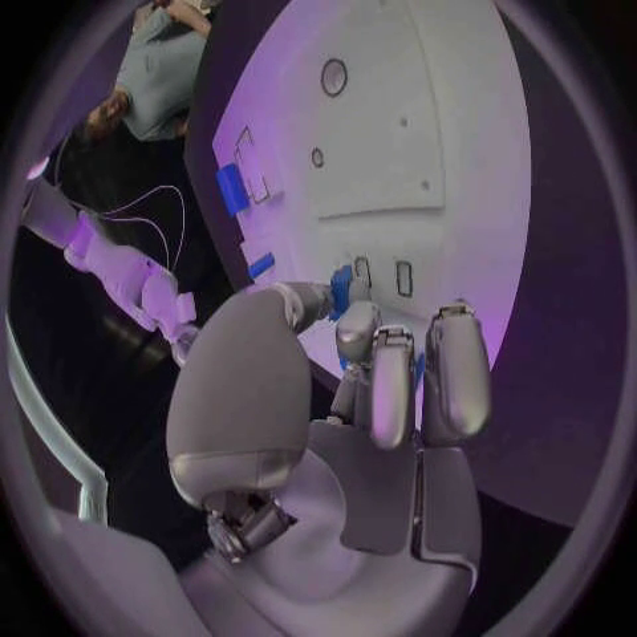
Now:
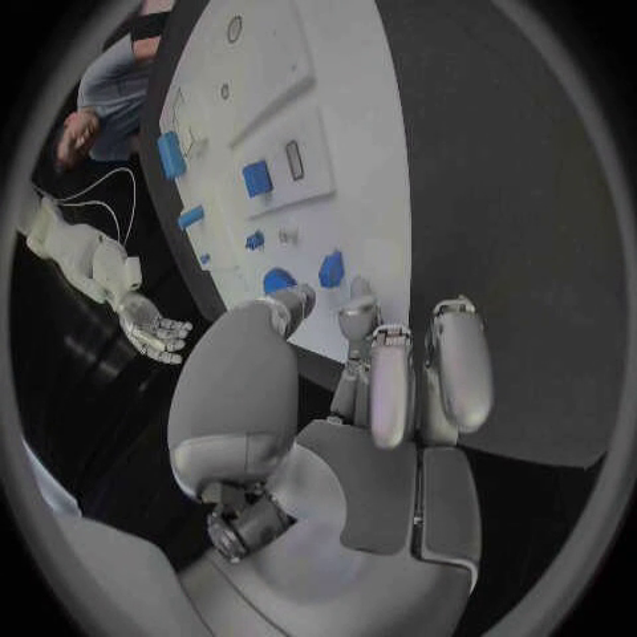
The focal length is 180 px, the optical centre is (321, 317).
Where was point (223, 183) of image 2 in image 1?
[305, 248]
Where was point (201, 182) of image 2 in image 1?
[272, 231]
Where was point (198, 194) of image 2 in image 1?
[267, 240]
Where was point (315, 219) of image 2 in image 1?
[411, 325]
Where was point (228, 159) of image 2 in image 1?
[315, 229]
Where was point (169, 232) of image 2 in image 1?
[222, 250]
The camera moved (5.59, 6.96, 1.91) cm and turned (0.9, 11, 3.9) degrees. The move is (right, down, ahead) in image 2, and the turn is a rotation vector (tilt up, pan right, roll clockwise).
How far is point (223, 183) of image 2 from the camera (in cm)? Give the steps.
Same point in image 1: (305, 248)
Lens distortion: too large to triangulate
Estimated depth ≈ 17.2 cm
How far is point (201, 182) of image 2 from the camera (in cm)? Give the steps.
Same point in image 1: (272, 231)
Lens distortion: too large to triangulate
Estimated depth ≈ 19.3 cm
